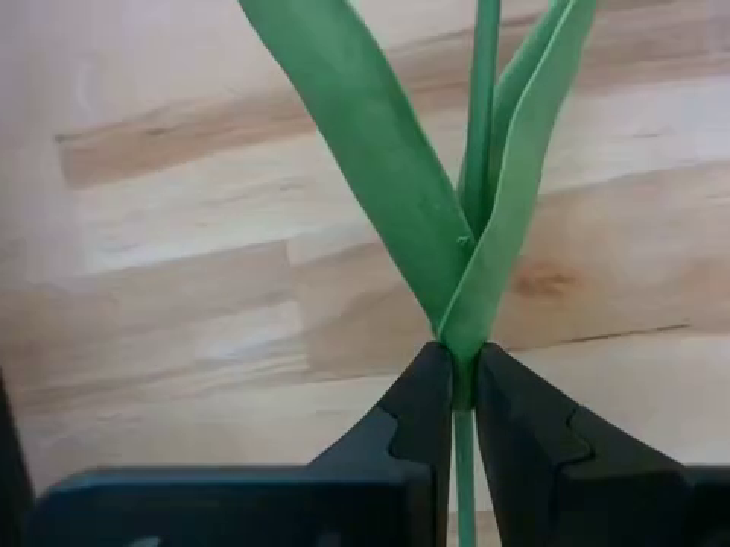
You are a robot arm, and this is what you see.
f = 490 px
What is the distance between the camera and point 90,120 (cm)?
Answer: 16
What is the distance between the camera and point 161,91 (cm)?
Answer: 15
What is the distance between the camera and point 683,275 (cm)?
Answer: 12
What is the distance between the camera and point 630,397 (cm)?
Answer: 12
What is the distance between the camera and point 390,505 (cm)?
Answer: 3
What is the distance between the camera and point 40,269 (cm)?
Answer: 17
